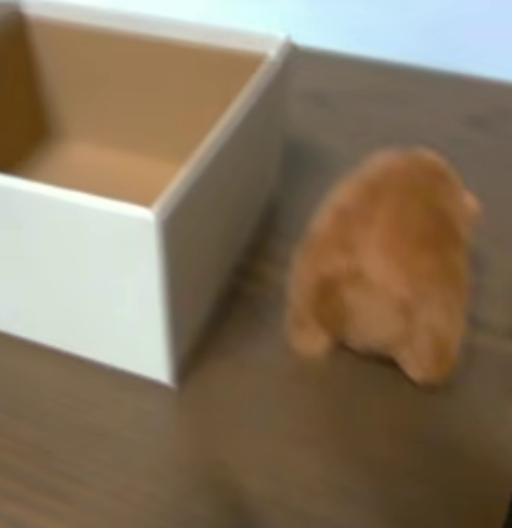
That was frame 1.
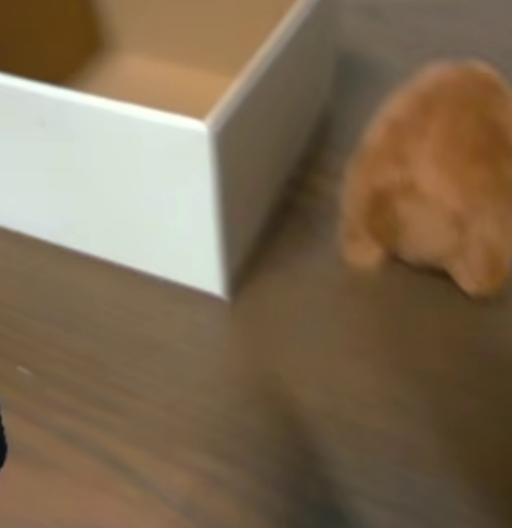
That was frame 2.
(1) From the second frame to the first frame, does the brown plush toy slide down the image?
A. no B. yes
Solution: B.
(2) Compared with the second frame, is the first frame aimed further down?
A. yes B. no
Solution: B.
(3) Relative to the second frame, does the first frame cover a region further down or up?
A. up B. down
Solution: A.
